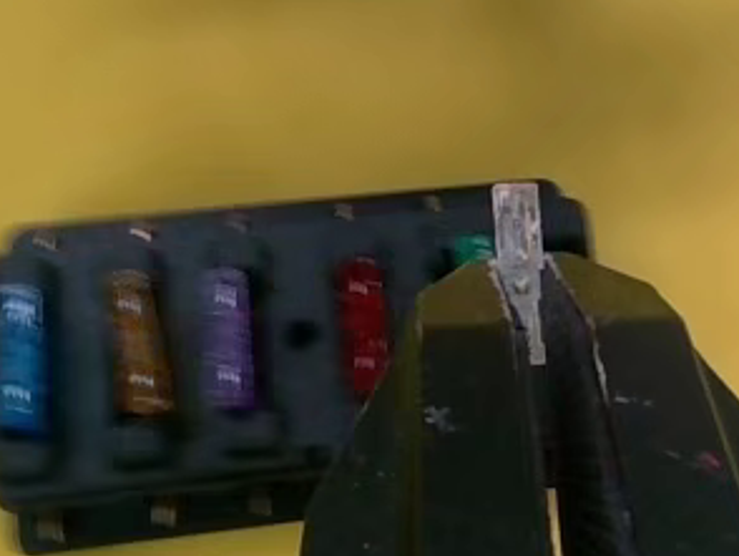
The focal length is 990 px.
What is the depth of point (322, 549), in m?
0.062
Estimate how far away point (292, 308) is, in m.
0.145
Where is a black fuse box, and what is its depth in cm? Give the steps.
Location: (101, 474)
Edge pixels: (210, 212), (239, 525)
Size in the image = sqrt((239 - 210)**2 + (525 - 212)**2) = 314 px
True size ~ 4.8 cm
Depth = focal length * true size / size in the image = 990 * 4.8 / 314 = 15.1 cm
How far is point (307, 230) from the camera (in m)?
0.149
